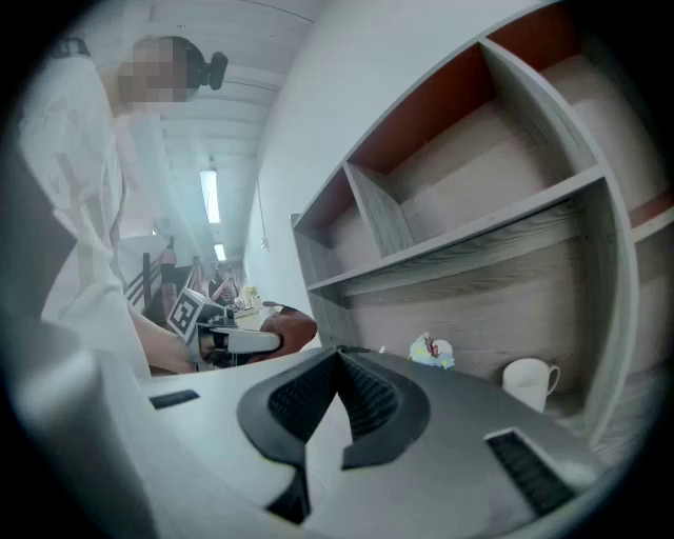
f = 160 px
Q: Depth reading at the spot at pixel column 464, row 359? Answer in a sentence.
A: It's 25.8 centimetres away.
Q: How far does the spot at pixel column 206, row 212 lie from the point of view of this shot? Answer in a sentence.
A: The camera is 187.5 centimetres from the spot at pixel column 206, row 212.
Q: As seen in the photo, which lies farther from the camera: the spot at pixel column 291, row 304 or the spot at pixel column 306, row 191? Answer in a sentence.
A: I think the spot at pixel column 291, row 304.
Q: Estimate the camera's range to the spot at pixel column 326, row 275. Answer in a sentence.
A: I'd say 55.6 centimetres.
Q: Between the spot at pixel column 206, row 212 and the spot at pixel column 306, row 191, how far is it? Tell me briefly.
A: Just about 214.0 centimetres.
Q: Report the depth value at the spot at pixel column 422, row 298. Tell me briefly.
A: 33.1 centimetres or so.
Q: If I'm looking through this camera, how far away is the spot at pixel column 191, row 260? Tell me briefly.
A: 276.0 centimetres, roughly.
